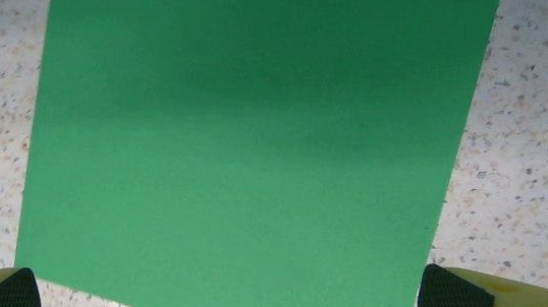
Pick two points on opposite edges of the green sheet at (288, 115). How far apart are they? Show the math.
Actual size ≈ 19.4 cm
Endpoints: (45, 49), (452, 160)
Size in the image = √((452 − 45)² + (160 − 49)²) = 422 px
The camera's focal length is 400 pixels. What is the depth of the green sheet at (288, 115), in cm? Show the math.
Distance = focal length × actual size / size in the image = 400 × 19.4 / 422 = 18.4 cm
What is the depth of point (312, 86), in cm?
17.5
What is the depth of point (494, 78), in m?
0.162
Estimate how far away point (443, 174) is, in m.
0.169
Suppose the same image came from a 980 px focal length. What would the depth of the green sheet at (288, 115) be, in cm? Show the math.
Distance = focal length × actual size / size in the image = 980 × 19.4 / 422 = 45.1 cm
